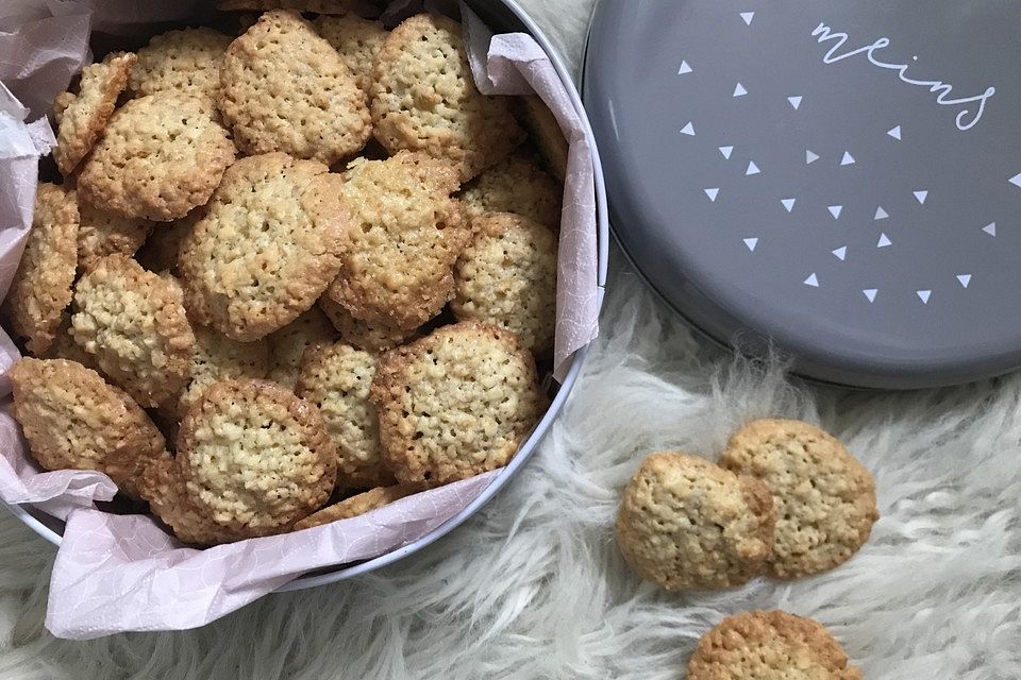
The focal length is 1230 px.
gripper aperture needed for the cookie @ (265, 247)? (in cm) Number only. 5.8
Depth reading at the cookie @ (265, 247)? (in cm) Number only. 36.2
